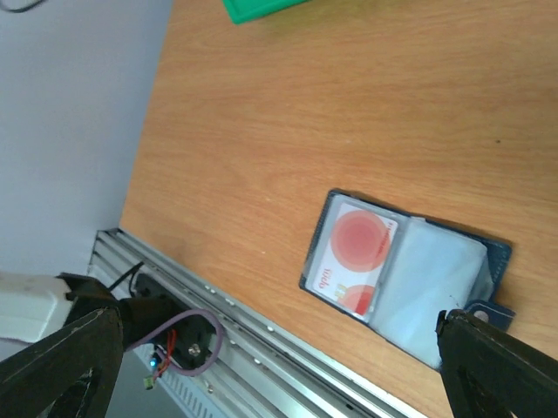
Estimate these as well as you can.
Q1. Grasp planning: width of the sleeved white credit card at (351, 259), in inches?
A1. Roughly 2.5 in.

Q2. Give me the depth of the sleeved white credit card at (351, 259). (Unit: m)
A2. Approximately 0.299 m.

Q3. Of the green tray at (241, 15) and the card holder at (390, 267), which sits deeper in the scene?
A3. The green tray, by depth.

